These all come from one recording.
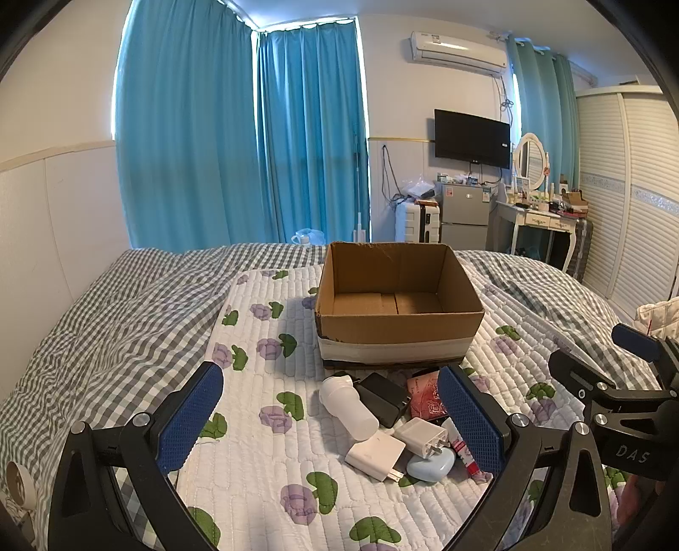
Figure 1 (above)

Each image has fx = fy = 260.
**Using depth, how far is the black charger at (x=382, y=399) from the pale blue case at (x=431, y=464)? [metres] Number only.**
0.101

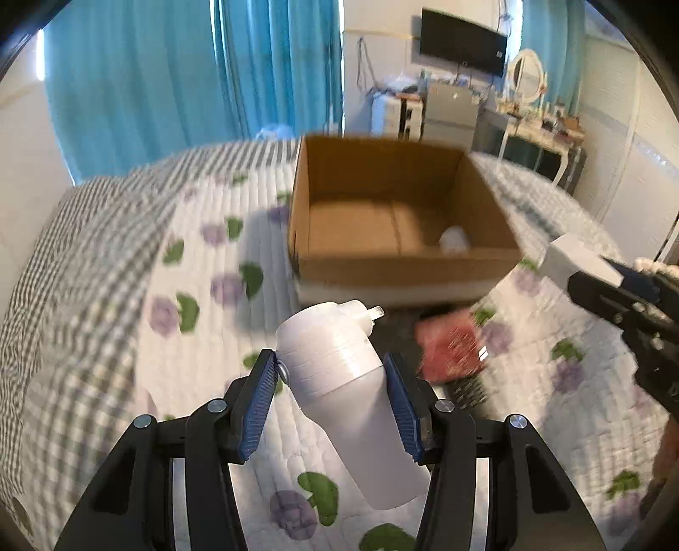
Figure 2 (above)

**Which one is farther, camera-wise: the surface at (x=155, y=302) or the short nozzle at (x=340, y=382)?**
surface at (x=155, y=302)

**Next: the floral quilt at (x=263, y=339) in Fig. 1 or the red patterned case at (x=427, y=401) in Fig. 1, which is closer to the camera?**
red patterned case

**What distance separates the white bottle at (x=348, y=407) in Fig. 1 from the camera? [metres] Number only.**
0.277

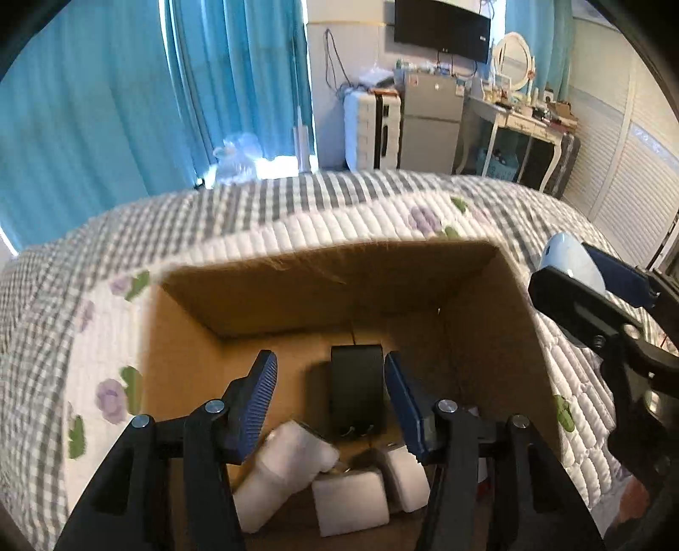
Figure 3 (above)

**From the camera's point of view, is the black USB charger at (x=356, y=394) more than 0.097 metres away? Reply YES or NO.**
YES

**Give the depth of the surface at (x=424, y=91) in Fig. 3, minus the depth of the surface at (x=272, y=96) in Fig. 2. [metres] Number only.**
-0.524

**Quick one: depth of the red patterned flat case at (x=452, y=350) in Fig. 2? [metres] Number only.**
0.236

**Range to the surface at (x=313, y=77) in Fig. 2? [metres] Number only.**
1.520

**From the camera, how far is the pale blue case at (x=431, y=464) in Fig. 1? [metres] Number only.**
0.212

